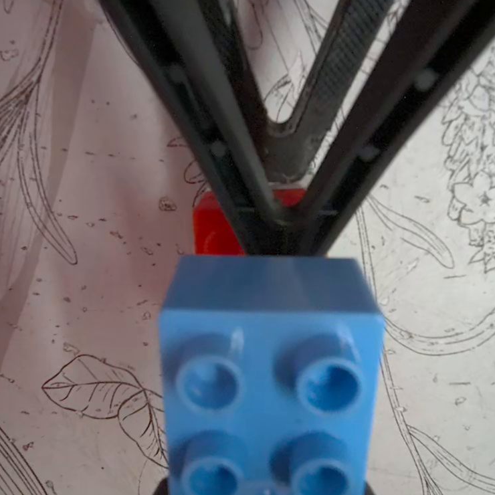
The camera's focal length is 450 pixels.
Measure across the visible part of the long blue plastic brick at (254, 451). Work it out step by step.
Actual size ≈ 3.0 cm
Endpoints: (168, 449), (367, 454)
Size in the image = √((367 − 168)² + (454 − 449)²) = 199 px
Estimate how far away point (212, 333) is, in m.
0.061
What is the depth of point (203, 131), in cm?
7.4
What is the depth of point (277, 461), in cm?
6.8
